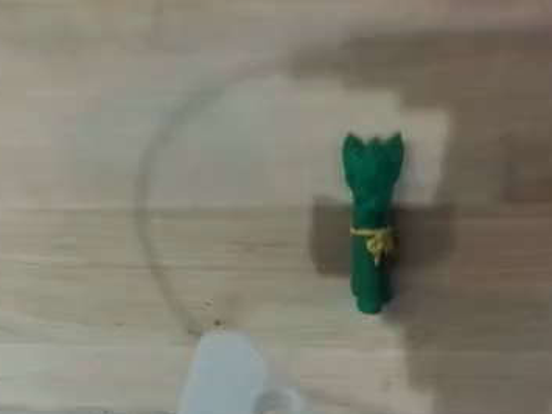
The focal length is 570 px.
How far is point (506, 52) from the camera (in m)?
0.31
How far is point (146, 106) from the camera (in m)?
0.34
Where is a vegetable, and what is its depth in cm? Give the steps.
Location: (373, 221)
Edges: (373, 137), (373, 313)
Size in pixels = 313 − 137 = 176 px
True size ≈ 9.8 cm
Distance = focal length × true size / size in pixels = 570 × 9.8 / 176 = 31.7 cm
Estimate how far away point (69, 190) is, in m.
0.36
